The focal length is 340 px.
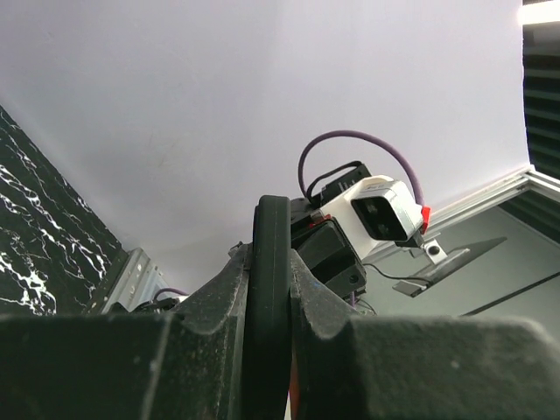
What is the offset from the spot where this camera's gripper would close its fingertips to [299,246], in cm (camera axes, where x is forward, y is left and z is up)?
(11.3, -2.2, -0.7)

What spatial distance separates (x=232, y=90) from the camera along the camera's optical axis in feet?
2.222

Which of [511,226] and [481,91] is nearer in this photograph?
[481,91]

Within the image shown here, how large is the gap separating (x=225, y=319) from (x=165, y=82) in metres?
0.689

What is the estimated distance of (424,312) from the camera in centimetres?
293.0

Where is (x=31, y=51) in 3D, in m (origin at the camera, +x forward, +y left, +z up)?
(0.627, 0.448, 0.299)

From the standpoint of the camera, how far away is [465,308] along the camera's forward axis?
2.810 meters

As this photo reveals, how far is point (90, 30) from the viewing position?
0.623 meters

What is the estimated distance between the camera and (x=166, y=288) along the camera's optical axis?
857 millimetres

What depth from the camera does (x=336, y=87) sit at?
68.9 centimetres

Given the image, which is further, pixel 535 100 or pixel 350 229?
pixel 535 100

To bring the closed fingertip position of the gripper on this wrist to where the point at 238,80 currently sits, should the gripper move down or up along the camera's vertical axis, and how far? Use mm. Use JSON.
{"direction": "up", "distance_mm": 278}

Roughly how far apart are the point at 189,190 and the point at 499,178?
732 mm

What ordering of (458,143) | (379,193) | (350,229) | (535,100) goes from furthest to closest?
(535,100), (458,143), (350,229), (379,193)

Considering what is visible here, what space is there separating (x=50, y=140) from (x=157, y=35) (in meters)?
0.305

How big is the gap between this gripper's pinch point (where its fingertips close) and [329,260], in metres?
0.137

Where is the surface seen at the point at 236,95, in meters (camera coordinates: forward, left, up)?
(0.682, 0.074, 0.233)

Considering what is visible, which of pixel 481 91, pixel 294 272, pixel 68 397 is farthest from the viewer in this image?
pixel 481 91

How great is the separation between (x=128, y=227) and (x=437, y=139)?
2.389 feet

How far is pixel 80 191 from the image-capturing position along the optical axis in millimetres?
725

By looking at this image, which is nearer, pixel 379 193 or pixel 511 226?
pixel 379 193

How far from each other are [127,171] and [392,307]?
2913 mm

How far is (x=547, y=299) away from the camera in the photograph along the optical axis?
2.610m

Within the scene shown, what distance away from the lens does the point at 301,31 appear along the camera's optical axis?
641 mm

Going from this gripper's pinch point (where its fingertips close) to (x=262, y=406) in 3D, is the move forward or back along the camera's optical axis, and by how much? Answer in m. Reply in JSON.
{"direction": "back", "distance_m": 0.059}

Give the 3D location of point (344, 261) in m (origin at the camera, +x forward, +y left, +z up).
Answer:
(0.274, -0.056, -0.039)

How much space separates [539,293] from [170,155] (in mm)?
3106
